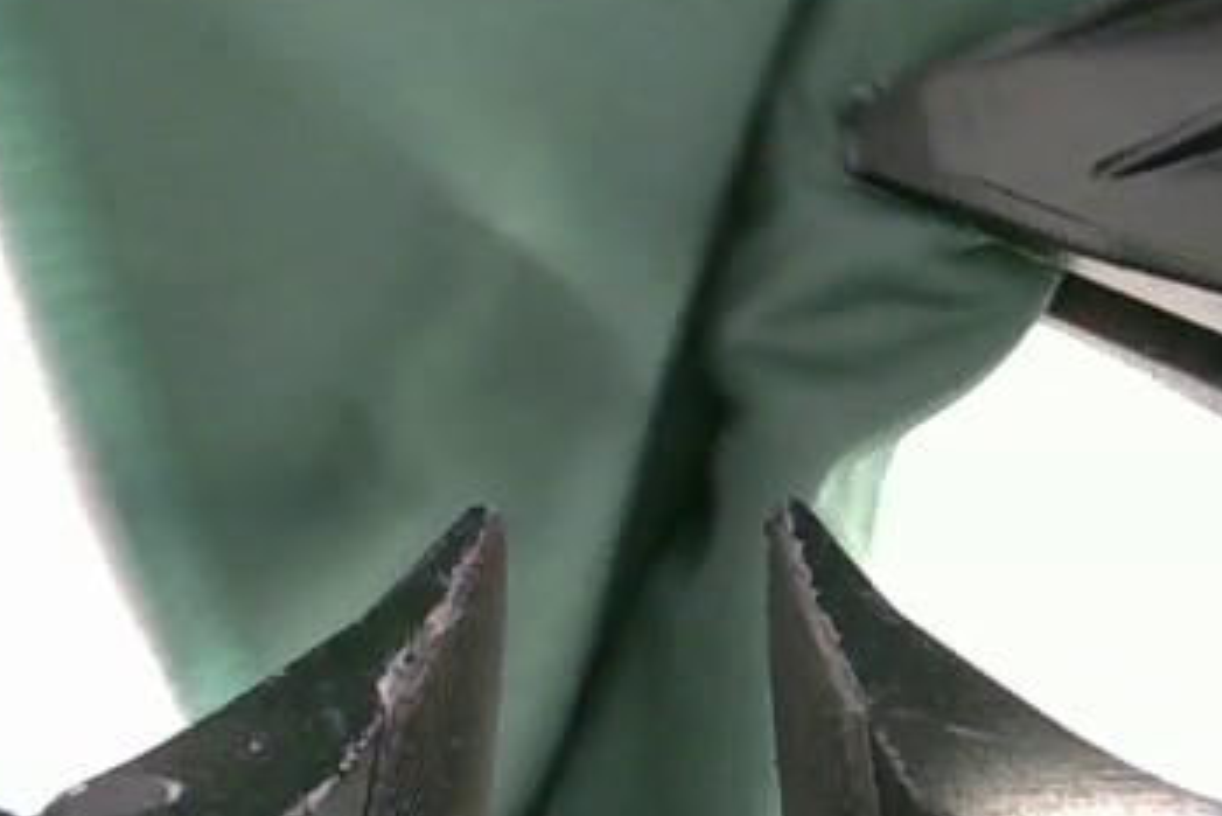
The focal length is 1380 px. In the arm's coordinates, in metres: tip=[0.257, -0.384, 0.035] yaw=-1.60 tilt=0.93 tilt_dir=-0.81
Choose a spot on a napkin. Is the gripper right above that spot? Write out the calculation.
Napkin: at (414, 96)
Going straight down, the gripper lands at: (467, 451)
Offset right in the picture ≈ -0.006 m
Offset up in the picture ≈ 0.044 m
Picture right, in the arm's axes = (cos(yaw), sin(yaw)) = (cos(-1.60), sin(-1.60)) = (-0.029, -1.000)
Picture up, in the arm's axes = (-sin(yaw), cos(yaw)) = (1.000, -0.029)
Move = offset right × picture right + offset up × picture up = -0.006 × (-0.029, -1.000) + 0.044 × (1.000, -0.029) = (0.044, 0.005) m
Goal = tip + move = (0.257, -0.384) + (0.044, 0.005) = (0.301, -0.379) m
Distance to move = √(0.044² + 0.005²) = 0.044 m
Lined up (within 0.02 m)? 0.044 ≥ 0.02, so no
